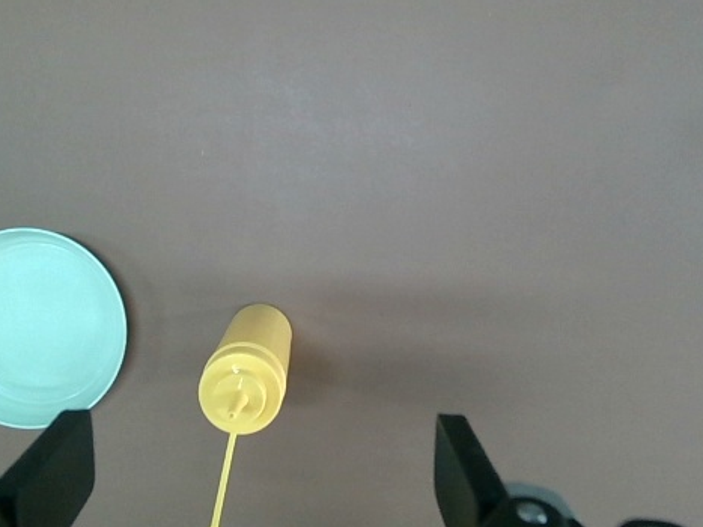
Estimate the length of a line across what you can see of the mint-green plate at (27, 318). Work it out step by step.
Physical span ≈ 19.7 cm
Edge pixels: (27, 229), (27, 426)
Apparent span = 426 - 229 = 197 px
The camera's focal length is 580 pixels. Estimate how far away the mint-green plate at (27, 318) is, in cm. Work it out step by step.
Distance = focal length × physical span / apparent span = 580 × 19.7 / 197 = 58.0 cm
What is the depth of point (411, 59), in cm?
56.5
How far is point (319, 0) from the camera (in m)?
0.566
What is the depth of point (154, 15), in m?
0.574
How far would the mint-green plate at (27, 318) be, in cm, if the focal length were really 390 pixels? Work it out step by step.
Distance = focal length × physical span / apparent span = 390 × 19.7 / 197 = 39.0 cm
